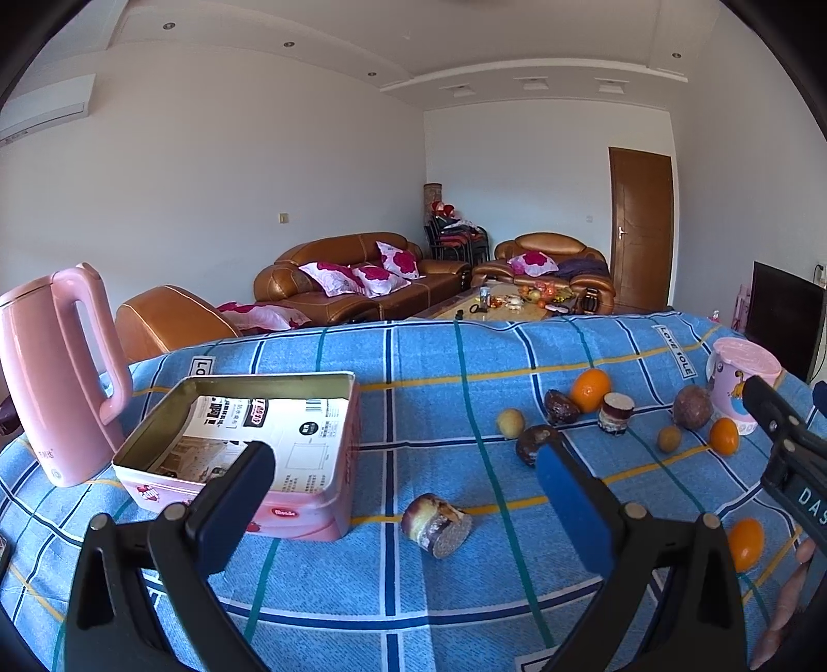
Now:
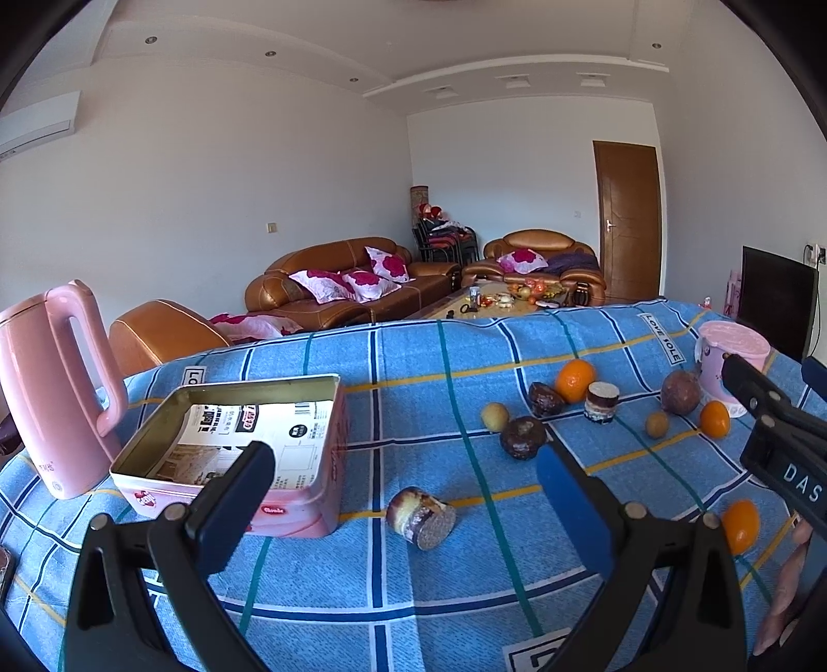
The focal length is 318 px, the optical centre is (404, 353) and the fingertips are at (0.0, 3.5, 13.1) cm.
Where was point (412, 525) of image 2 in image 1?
[429, 533]
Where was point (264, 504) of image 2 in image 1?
[273, 506]
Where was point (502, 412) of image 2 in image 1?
[518, 419]
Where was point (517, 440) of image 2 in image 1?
[533, 448]
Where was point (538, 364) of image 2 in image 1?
[554, 371]
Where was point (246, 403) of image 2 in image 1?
[255, 397]
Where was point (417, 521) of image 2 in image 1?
[434, 530]
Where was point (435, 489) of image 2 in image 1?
[450, 495]
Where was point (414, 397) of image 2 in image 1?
[429, 399]
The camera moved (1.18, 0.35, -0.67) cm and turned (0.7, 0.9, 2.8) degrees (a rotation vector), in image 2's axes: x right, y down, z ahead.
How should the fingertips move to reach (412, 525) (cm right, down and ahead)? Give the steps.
Same point in image 1: (429, 533)
Lens distortion: too large to triangulate
Depth ≈ 16.4 cm
Right of the camera ≈ 0.5 cm
Down from the camera ≈ 9.9 cm
Offset = (right, down, depth) - fingertips = (0.5, 9.9, 16.4) - (0.0, 3.5, 13.1) = (0.5, 6.4, 3.3) cm
Between the fingers? no
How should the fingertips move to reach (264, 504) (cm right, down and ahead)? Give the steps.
Same point in image 1: (273, 506)
Lens distortion: noticeable, but triangulation still works here
Corrected for the turn = (273, 506) rotated by (-0.7, -0.9, -2.8) degrees = (274, 518)
Disparity in y = 518 - 504 = 14 px
Pixels from centre = 518 - 353 = 165 px
Depth = (focal length · move down - pixels from centre · move ahead) / disparity = (318 · 0.35 - 165 · (-0.67)) / 14 = (111.3 - (-110.55)) / 14 = 221.85 / 14 = 15.8 cm
Right of the camera ≈ -8.2 cm
Down from the camera ≈ 8.8 cm
Offset = (right, down, depth) - fingertips = (-8.2, 8.8, 15.8) - (0.0, 3.5, 13.1) = (-8.2, 5.3, 2.7) cm
Between the fingers? no
